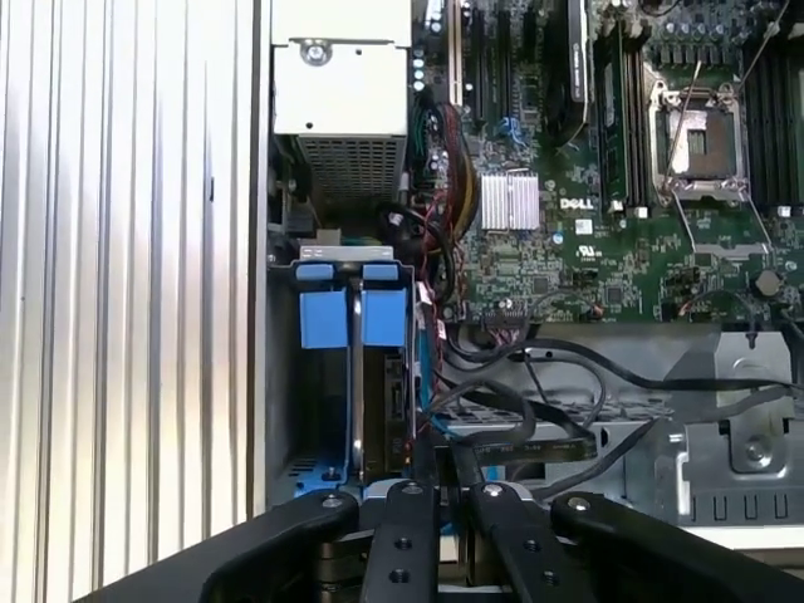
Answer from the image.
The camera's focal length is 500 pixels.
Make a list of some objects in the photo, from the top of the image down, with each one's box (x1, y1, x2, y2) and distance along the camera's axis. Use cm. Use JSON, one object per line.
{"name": "corrugated metal panel", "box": [0, 0, 254, 603], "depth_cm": 38.8}
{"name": "green motherboard", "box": [443, 0, 804, 323], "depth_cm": 38.5}
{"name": "metal CPU socket", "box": [651, 87, 744, 181], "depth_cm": 39.1}
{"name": "silver heatsink", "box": [481, 172, 540, 230], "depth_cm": 37.3}
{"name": "black cable", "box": [378, 204, 457, 303], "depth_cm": 29.9}
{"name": "black cable", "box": [682, 289, 759, 349], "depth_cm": 30.2}
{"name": "black cable", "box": [447, 329, 510, 372], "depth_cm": 36.0}
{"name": "black cable", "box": [525, 358, 608, 428], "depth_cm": 29.4}
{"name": "black cable", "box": [530, 420, 657, 499], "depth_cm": 27.9}

